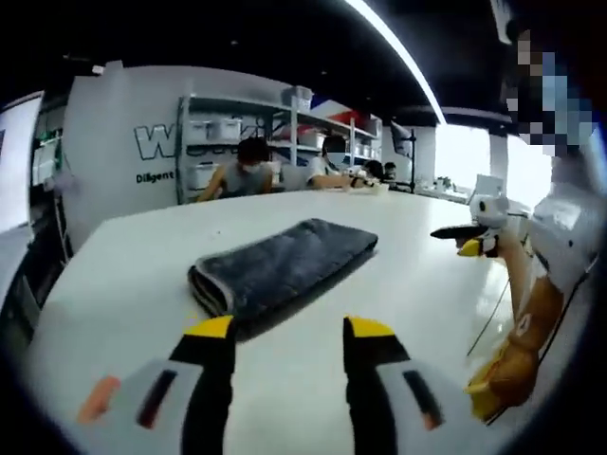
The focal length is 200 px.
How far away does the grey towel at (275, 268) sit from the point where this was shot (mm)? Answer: 277 mm
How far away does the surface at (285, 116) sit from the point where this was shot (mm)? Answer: 2839 mm
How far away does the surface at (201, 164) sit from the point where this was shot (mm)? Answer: 2122 mm
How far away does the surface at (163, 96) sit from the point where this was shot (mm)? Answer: 1651 mm
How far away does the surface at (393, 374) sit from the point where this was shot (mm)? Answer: 54 mm
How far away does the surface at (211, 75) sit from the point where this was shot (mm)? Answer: 2011 mm
